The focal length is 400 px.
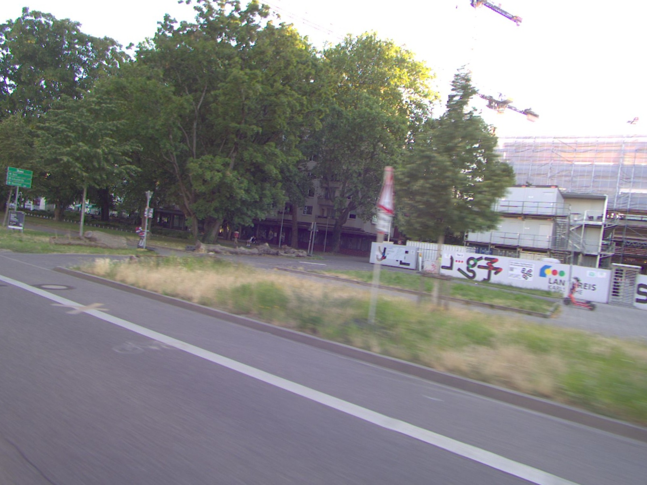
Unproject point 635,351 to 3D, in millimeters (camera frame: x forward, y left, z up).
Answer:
(7862, -6361, -2132)

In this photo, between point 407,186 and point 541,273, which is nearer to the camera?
point 407,186

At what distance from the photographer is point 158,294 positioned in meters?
8.99

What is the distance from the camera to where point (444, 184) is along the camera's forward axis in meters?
9.47

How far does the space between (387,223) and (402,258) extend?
30.6 meters

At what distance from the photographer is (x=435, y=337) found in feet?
21.8

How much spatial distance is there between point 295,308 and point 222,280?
11.5 ft

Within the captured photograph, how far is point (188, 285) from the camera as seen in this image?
950 centimetres

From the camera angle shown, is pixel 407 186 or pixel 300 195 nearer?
pixel 407 186

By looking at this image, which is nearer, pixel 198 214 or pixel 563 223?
pixel 198 214

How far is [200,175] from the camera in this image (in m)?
23.9

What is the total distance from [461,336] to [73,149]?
19614 millimetres

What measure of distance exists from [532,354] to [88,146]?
2148 cm

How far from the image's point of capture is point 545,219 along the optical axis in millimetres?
35035

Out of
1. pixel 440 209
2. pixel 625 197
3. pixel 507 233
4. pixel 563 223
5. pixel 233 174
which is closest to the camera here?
pixel 440 209

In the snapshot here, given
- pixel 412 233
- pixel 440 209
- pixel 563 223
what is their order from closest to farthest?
pixel 440 209
pixel 412 233
pixel 563 223

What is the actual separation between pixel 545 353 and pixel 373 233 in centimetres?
5409

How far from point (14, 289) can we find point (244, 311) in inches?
176

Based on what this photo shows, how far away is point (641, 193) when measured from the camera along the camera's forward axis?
174ft

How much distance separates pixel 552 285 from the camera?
25.7 metres

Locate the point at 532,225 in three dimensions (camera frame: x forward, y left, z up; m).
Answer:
(35.66, -19.02, 1.47)

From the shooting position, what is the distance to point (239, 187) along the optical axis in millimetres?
23783

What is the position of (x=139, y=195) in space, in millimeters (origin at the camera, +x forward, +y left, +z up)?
(28829, 13012, 3197)
